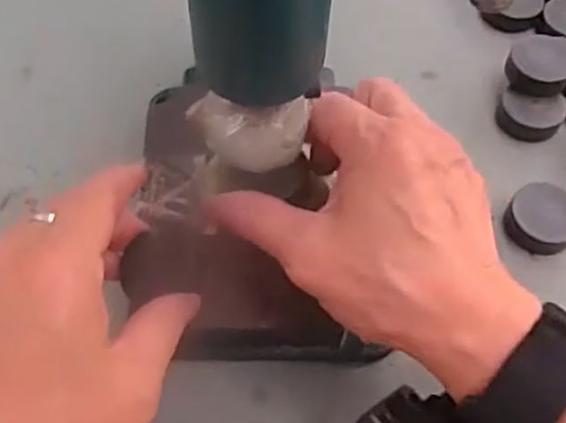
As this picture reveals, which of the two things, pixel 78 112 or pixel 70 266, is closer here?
pixel 70 266

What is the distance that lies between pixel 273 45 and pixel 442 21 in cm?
23.5

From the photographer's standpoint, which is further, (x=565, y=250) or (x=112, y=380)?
(x=565, y=250)

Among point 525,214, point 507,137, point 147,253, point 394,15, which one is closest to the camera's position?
point 147,253

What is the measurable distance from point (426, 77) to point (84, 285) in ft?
0.826

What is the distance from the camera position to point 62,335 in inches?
8.16

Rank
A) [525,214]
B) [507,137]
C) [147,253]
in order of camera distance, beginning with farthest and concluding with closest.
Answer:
[507,137] → [525,214] → [147,253]

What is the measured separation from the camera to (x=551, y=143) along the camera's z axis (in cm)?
37.9

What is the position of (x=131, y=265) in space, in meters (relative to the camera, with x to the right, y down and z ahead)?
(-0.063, 0.022, 0.289)

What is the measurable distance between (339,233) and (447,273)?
3.8 cm

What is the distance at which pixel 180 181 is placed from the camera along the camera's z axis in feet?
1.056

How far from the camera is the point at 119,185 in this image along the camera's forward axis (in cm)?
25.0

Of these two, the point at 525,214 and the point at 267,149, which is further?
the point at 525,214

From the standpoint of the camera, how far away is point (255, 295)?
298mm

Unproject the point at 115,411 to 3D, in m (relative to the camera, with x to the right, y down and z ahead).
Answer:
(-0.053, 0.064, 0.222)

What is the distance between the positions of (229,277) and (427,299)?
96 mm

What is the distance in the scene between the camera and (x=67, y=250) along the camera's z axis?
220 mm

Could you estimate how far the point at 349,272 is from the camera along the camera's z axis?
24.3 cm

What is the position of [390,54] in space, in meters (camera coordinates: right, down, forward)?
(0.062, -0.091, 0.407)

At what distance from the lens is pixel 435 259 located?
0.239 metres

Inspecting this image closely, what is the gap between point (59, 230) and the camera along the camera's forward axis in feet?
0.746

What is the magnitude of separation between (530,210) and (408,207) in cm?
12.8

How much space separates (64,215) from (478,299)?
5.54 inches
